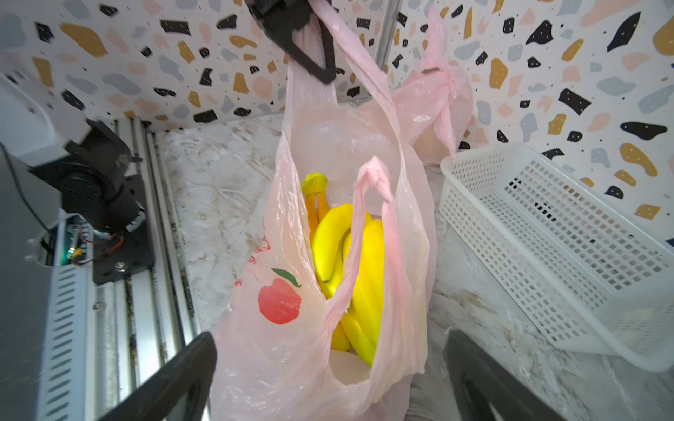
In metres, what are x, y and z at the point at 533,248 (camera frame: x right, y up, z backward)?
(0.396, -0.073, -0.462)

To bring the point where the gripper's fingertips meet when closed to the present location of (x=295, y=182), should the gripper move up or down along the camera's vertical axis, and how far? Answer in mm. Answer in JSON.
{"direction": "up", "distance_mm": 78}

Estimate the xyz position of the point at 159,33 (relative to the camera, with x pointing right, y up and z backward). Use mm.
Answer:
(-364, 346, -498)

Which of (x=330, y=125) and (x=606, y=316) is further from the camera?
(x=606, y=316)

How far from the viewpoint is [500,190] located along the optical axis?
0.55m

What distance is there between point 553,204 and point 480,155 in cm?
17.7

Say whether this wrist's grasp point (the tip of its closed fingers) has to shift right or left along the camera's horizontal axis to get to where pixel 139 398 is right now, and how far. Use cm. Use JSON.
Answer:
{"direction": "left", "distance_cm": 5.2}

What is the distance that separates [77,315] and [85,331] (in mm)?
26

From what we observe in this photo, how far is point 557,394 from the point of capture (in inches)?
12.40

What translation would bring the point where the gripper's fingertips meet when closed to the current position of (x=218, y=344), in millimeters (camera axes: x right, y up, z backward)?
(-114, -76, -141)

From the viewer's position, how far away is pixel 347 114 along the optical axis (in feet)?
0.97

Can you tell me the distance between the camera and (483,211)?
364mm

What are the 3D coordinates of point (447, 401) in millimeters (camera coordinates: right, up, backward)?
(144, -224, -294)

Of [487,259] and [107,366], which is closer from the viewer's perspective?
[107,366]

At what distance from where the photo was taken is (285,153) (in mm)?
270

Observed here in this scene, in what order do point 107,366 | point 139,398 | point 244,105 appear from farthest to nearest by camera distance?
1. point 244,105
2. point 107,366
3. point 139,398

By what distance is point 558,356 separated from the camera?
1.136ft

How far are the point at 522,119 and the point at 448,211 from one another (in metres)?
0.30

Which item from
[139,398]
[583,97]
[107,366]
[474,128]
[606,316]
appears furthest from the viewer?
[474,128]

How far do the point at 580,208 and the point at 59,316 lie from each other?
83.6cm

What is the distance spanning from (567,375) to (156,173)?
74.8 cm

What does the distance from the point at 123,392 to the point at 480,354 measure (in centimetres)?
36.6

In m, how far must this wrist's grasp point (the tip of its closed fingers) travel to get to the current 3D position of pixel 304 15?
0.25

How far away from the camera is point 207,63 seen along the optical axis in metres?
0.57

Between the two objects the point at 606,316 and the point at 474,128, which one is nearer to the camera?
the point at 606,316

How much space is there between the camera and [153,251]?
0.36 metres

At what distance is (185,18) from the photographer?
1.652 ft
